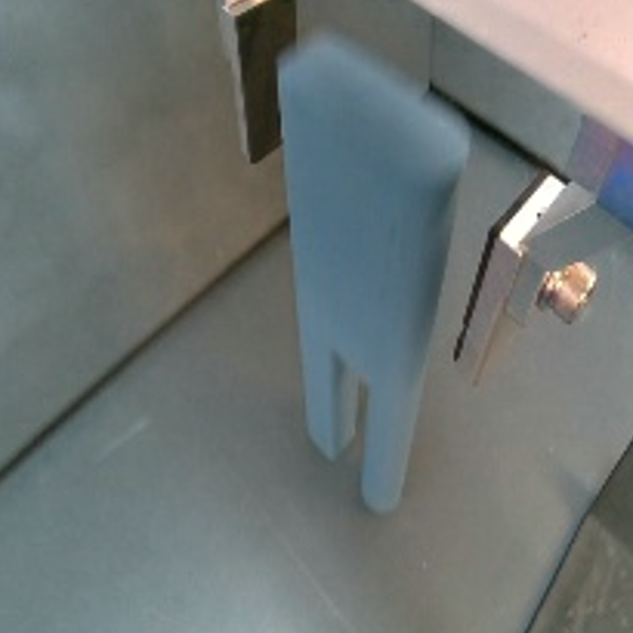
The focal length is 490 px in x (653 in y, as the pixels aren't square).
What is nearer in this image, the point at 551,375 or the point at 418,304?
the point at 418,304

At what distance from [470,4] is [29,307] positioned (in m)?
0.235

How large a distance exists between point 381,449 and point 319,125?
0.336 feet

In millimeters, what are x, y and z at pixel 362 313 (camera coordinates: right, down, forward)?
(14, -1, 149)

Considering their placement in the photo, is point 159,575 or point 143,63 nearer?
point 159,575

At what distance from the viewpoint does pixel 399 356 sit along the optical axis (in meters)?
0.147

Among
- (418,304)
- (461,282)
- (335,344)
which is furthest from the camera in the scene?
(461,282)

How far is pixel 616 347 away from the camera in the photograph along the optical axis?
0.260m

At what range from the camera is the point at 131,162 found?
0.855 ft

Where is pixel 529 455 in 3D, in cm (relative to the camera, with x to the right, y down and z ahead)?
(10.5, 5.1, 23.4)

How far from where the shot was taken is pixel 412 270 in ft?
0.402

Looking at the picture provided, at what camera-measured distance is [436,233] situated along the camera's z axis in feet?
0.380

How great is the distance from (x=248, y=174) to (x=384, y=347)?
172mm

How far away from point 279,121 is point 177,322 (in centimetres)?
14.6

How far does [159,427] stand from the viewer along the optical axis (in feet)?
0.820

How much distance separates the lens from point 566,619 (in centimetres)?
19.2

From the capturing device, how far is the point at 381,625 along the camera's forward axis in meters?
0.202

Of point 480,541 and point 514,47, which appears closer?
point 514,47

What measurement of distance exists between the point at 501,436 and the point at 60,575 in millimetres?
213

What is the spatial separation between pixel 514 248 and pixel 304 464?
6.25 inches

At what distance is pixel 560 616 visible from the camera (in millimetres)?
193

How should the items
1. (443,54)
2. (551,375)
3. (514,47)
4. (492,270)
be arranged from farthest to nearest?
(443,54), (551,375), (492,270), (514,47)

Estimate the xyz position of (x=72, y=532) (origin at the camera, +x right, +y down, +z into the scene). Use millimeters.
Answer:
(-114, 76, 226)
